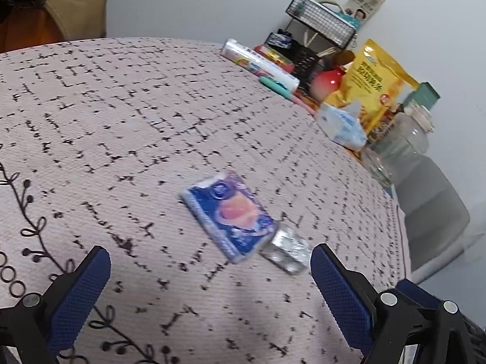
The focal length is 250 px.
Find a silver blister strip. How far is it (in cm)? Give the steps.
Position in the image: (285, 250)
Edges: (277, 267), (299, 235)
Size in pixels = √((299 - 277)² + (267 - 235)²) = 39 px
True size ≈ 3.3 cm
Depth = focal length × true size / size in pixels = 250 × 3.3 / 39 = 21.2 cm
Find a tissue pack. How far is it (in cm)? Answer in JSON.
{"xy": [341, 125], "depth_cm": 49.9}
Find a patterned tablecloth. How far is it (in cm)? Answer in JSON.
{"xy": [85, 143], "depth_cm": 19.8}
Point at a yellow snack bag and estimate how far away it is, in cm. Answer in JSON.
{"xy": [372, 85], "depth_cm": 59.6}
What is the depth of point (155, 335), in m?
0.13
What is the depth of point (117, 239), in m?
0.16
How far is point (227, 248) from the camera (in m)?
0.19
